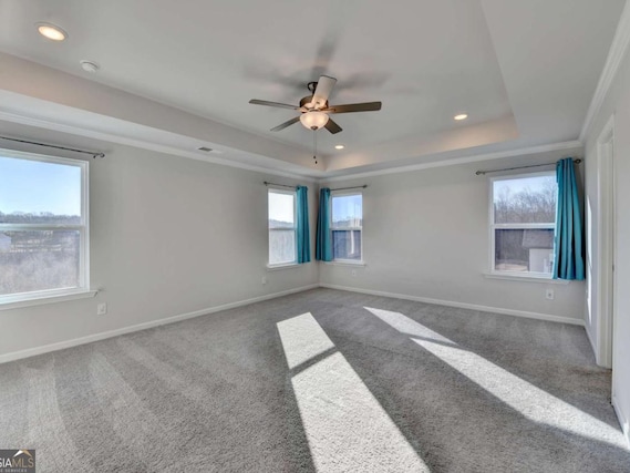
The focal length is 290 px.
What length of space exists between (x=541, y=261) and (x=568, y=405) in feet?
8.46

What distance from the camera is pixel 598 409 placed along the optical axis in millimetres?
2059

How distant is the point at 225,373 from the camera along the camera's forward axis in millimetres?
2668

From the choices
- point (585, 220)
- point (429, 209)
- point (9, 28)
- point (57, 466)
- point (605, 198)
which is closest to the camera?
point (57, 466)

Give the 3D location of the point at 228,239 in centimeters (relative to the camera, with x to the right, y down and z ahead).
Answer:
(-143, 5, 490)

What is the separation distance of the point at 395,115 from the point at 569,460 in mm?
3494

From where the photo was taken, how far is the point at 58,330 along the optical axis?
3.26 metres

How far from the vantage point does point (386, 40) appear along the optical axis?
2.22 meters

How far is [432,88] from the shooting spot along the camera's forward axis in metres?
2.97

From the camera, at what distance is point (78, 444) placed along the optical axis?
5.90 feet

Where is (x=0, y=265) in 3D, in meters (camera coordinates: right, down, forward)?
(-3.14, 0.29, 2.97)

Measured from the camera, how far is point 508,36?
1825mm

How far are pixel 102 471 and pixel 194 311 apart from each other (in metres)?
2.94

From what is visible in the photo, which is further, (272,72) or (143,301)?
(143,301)

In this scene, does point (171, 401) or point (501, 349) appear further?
point (501, 349)

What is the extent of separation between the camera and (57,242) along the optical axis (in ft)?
10.8

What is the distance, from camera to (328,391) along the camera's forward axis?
2.35 metres

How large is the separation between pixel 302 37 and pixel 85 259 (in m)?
3.38

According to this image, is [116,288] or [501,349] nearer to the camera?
[501,349]

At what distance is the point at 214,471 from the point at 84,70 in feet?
10.9

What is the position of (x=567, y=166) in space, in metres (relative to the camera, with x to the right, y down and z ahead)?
(3.25, -0.90, 3.74)

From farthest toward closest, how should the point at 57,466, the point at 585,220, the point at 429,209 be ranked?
the point at 429,209 → the point at 585,220 → the point at 57,466

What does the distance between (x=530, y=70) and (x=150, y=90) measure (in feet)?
11.3
